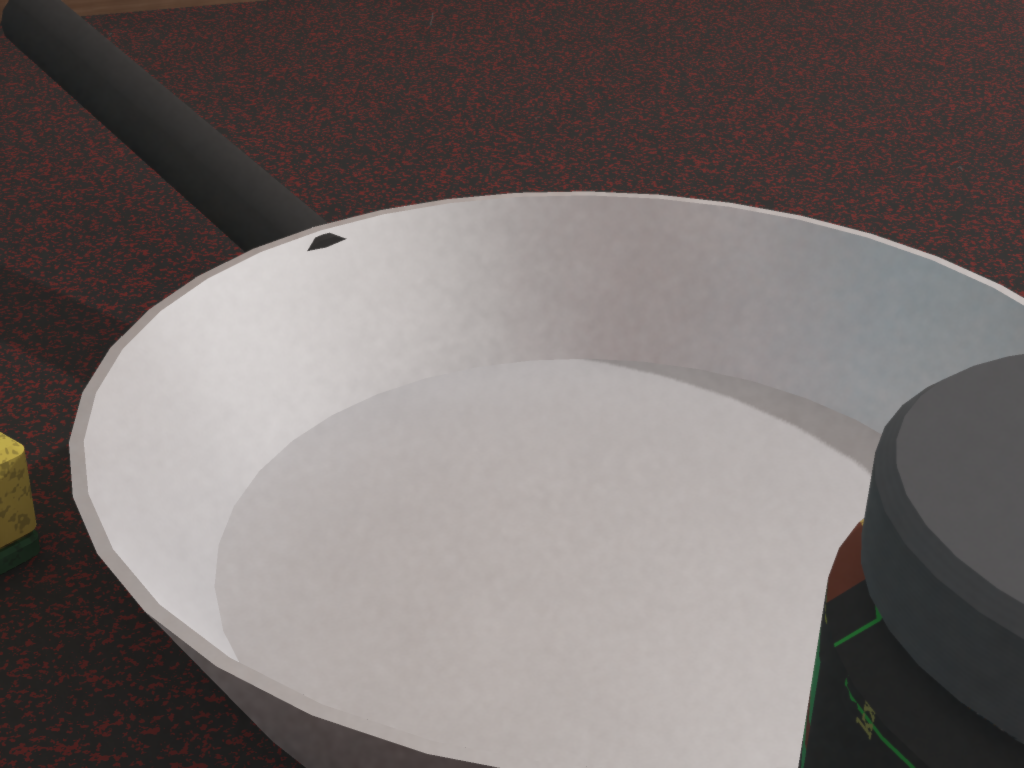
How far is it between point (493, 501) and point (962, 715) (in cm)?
22.9

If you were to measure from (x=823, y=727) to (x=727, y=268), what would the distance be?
10.78 inches

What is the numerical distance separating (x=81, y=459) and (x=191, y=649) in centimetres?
6.5

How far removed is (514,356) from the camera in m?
0.436

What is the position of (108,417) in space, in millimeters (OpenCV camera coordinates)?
(-89, 7, 334)

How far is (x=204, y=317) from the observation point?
38.1cm

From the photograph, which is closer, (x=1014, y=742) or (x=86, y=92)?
(x=1014, y=742)

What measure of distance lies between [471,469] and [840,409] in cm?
10.6

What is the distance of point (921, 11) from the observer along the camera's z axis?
78.3cm

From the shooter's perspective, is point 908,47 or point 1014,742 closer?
point 1014,742

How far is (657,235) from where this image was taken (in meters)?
0.439

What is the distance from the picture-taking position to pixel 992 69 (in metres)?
0.700

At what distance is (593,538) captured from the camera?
36.1 centimetres

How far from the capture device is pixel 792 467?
0.391 m

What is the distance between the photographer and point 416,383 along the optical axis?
0.424m

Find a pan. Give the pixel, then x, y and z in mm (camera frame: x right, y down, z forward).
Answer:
(497, 451), at (-4, 18, 394)

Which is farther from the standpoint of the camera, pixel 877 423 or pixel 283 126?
pixel 283 126

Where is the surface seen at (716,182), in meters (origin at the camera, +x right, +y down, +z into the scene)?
(0.077, -0.076, 0.571)
